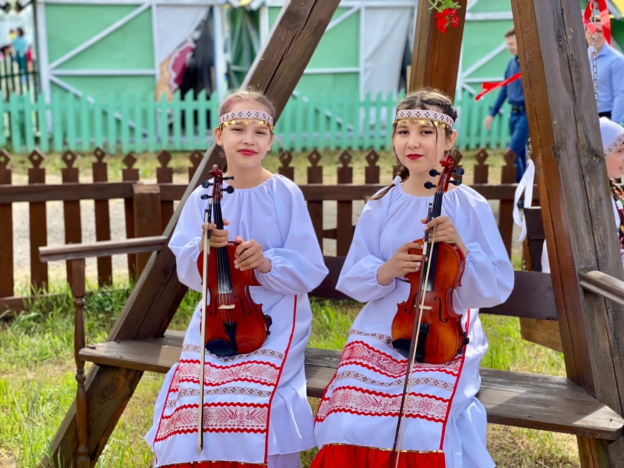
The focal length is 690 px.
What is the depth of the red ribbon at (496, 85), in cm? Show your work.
Endpoints: (474, 97), (521, 73)
Actual size ≈ 28.3 cm
Size in the image = √((521 − 474)² + (97 − 73)²) = 53 px
Depth = focal length × actual size / size in the image = 690 × 28.3 / 53 = 368.4 cm
